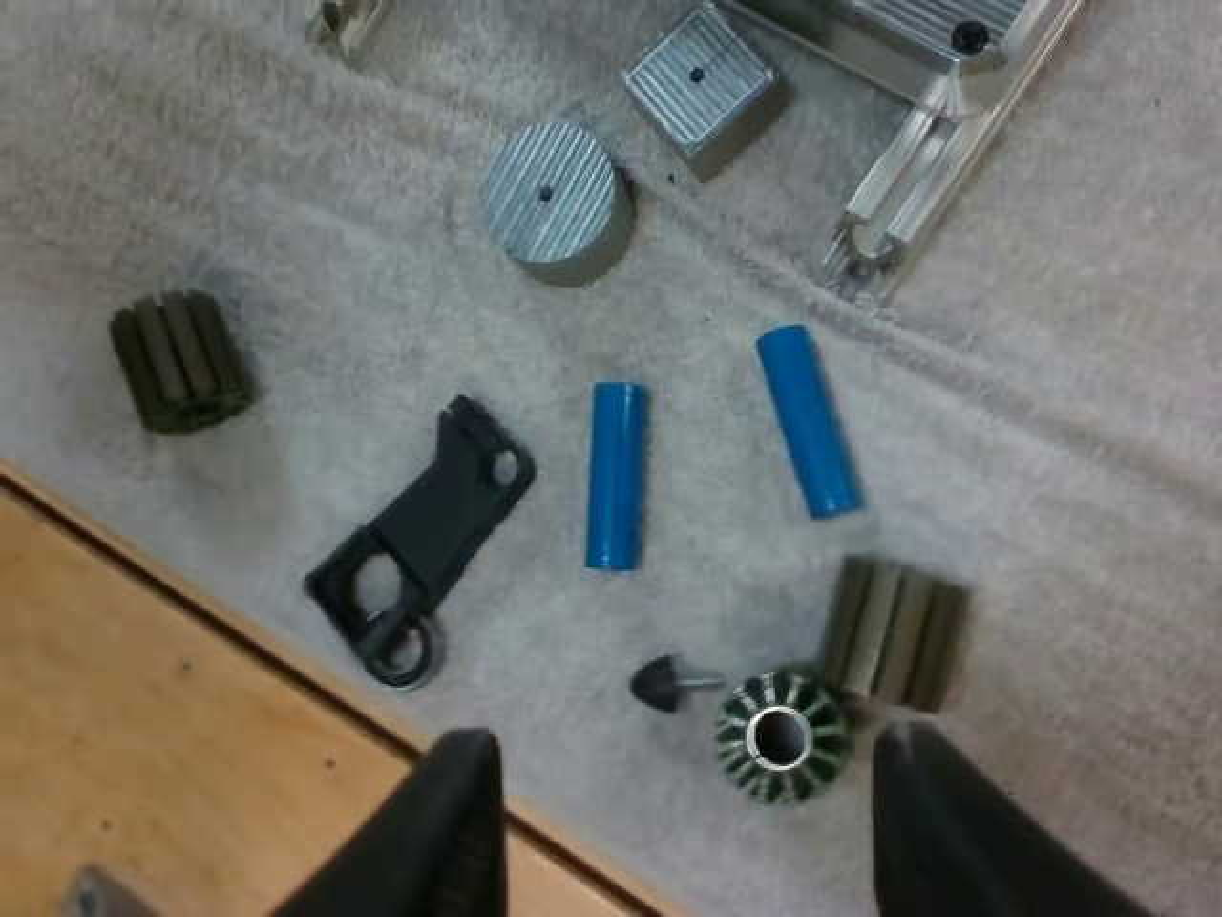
For my lab report, what is the width of the blue cylinder at <821, 459>?
=> 1.8 cm
Jaw opening for the dark ribbed roller at <176, 352>?
=> 3.8 cm
Guess the length of the blue cylinder at <821, 459>.
=> 6.5 cm
How far does the camera sit from the black bracket?
=> 41.4 cm
